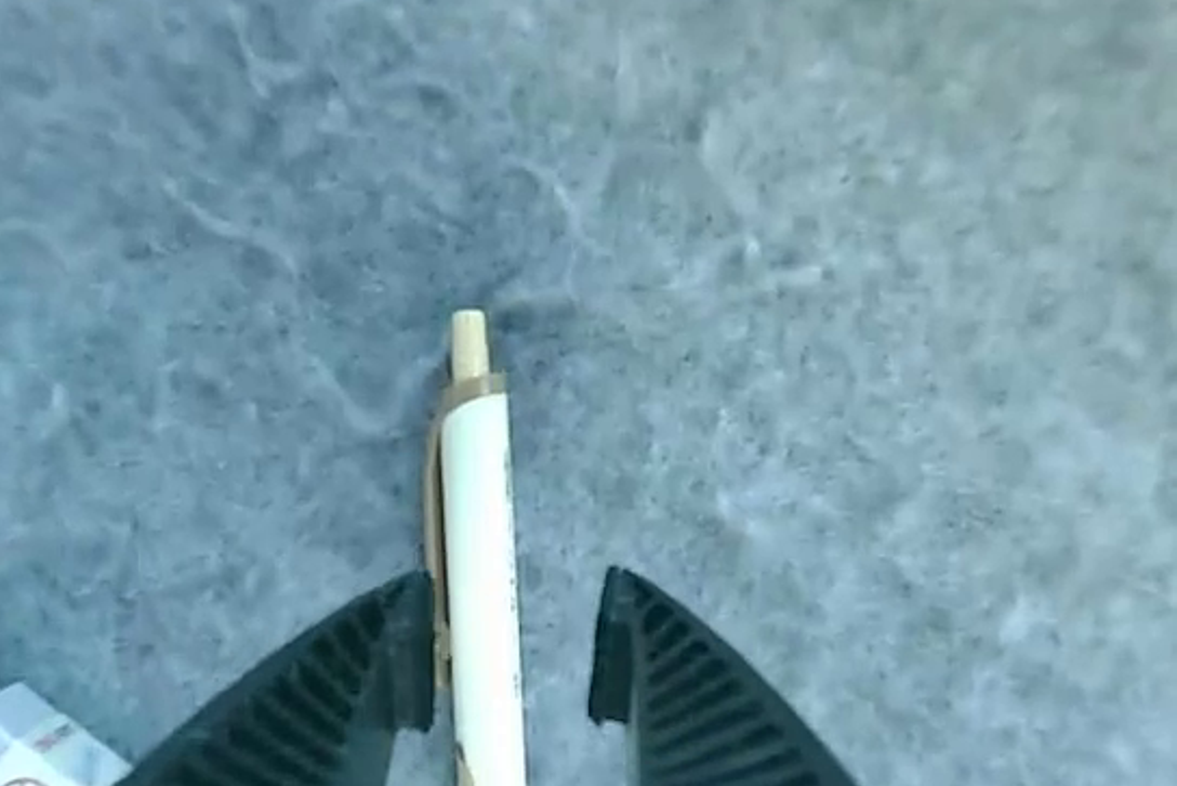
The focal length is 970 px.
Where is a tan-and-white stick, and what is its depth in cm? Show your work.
Pixel: (477, 494)
Endpoints: (452, 663), (519, 659)
Size in the image = √((519 − 452)² + (663 − 659)²) = 67 px
True size ≈ 1.0 cm
Depth = focal length × true size ÷ size in the image = 970 × 1.0 ÷ 67 = 14.5 cm
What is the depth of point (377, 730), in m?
0.112
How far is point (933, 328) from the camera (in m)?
0.161
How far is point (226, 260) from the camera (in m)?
0.161
